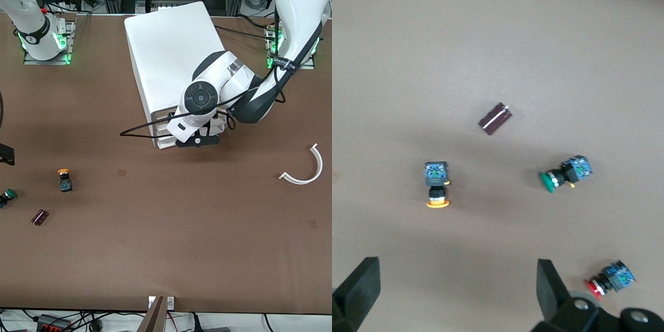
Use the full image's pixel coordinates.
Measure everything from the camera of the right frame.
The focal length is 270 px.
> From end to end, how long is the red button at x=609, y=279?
about 8.0 centimeters
